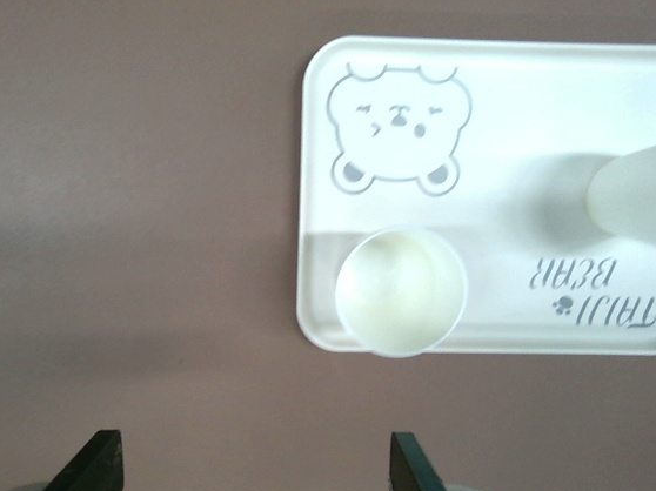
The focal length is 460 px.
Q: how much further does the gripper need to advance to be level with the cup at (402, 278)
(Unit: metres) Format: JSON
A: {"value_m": 0.187}
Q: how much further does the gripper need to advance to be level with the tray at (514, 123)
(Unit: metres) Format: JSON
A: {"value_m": 0.178}
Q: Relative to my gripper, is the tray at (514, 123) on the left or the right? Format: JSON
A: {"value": "right"}
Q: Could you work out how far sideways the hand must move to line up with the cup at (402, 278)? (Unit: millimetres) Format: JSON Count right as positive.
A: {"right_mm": 99}
